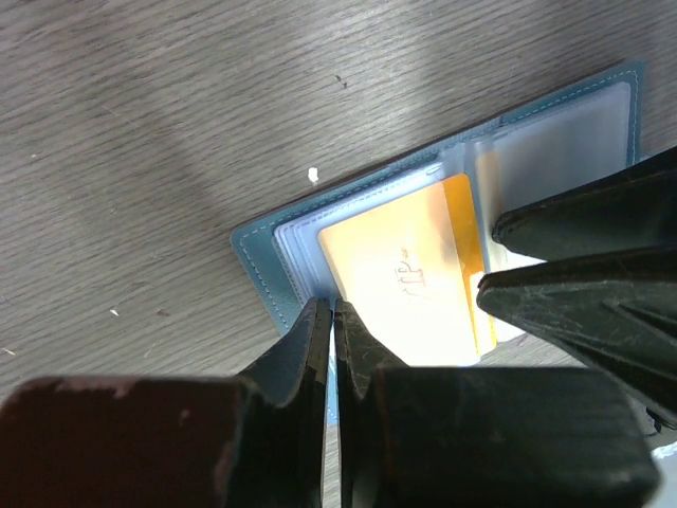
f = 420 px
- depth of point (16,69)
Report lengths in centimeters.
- Maybe 10.0 centimeters.
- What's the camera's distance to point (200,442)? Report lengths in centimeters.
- Around 3.0 centimeters.
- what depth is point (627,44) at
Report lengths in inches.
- Maybe 5.7 inches.
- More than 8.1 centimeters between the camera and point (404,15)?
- Yes
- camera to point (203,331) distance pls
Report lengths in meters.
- Depth: 0.151 meters.
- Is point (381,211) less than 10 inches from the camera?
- Yes
